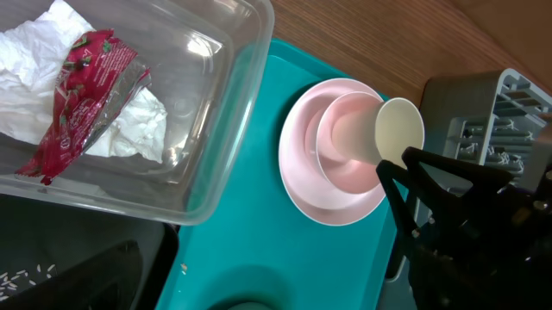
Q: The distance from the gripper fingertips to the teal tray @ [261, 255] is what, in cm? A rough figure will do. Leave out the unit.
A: 26
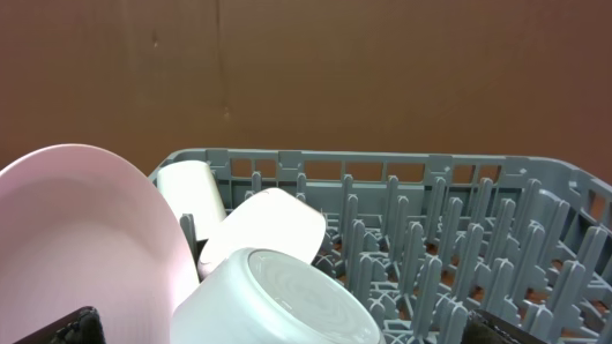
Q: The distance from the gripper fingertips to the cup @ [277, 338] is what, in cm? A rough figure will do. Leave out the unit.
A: 7
